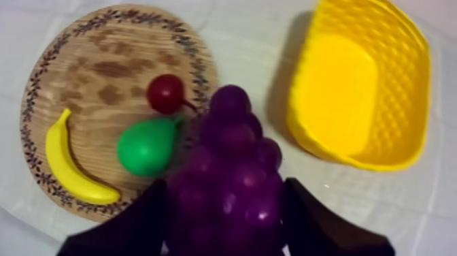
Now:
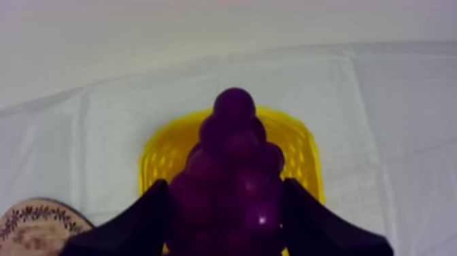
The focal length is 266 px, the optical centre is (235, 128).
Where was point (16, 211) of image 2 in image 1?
[112, 12]
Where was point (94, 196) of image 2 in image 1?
[216, 26]
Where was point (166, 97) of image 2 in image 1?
out of view
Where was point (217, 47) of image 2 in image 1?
out of view
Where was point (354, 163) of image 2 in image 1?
hidden
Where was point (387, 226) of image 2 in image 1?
[434, 172]
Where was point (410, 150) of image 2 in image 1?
out of view
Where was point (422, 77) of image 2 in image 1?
out of view
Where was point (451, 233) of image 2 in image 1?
out of view
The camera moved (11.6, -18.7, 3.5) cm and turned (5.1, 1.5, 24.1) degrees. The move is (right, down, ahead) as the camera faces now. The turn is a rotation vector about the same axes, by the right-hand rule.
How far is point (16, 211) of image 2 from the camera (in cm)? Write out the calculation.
In image 1: (112, 12)
Lens distortion: too large to triangulate
Depth by eye ≈ 30.7 cm
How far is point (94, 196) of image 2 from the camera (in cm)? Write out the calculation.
In image 1: (216, 26)
Lens distortion: too large to triangulate
Depth by eye ≈ 33.4 cm
